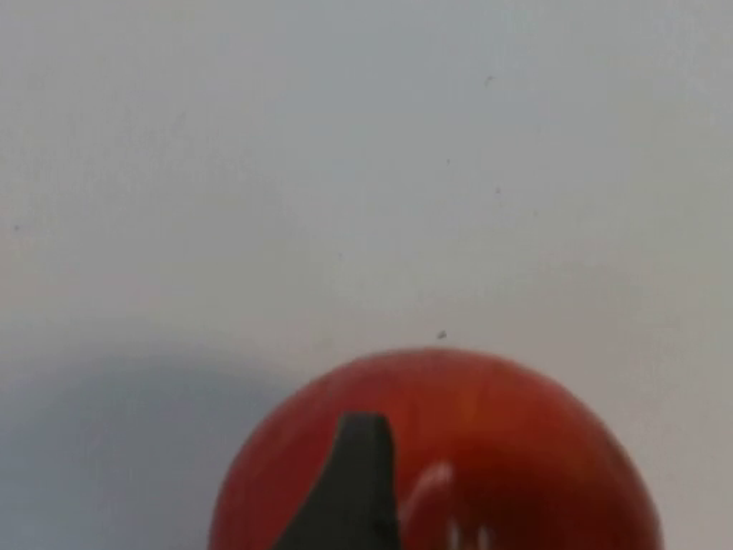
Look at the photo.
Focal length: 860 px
Let me know the depth of the spot at pixel (322, 239).
About 243 mm from the camera.
Please tell me the depth of the spot at pixel (301, 16) as seen from the camera.
Somewhere near 279 mm.
The spot at pixel (361, 211) closer than 100 mm to the lens? (yes/no)
No.
Depth reading at the spot at pixel (23, 9)?
It's about 274 mm away.
Between the spot at pixel (657, 166) and the spot at pixel (23, 9), how far is it?
Estimated: 202 mm.
